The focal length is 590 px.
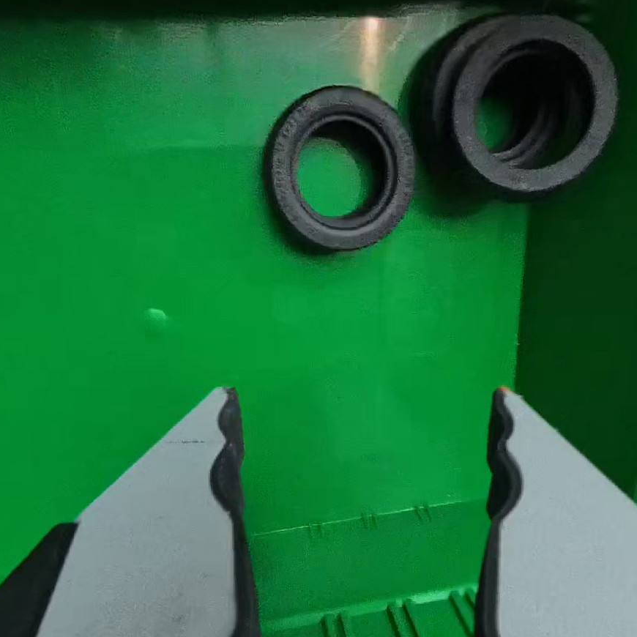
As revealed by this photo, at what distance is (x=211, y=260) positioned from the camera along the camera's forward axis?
20.6 centimetres

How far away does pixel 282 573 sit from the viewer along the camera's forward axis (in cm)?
21.2

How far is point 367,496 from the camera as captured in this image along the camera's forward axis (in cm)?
23.5

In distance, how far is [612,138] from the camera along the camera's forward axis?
17.6 cm

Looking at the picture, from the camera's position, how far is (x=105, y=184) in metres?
0.198

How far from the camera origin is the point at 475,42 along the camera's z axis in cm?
17.4

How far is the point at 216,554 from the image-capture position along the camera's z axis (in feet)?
0.269
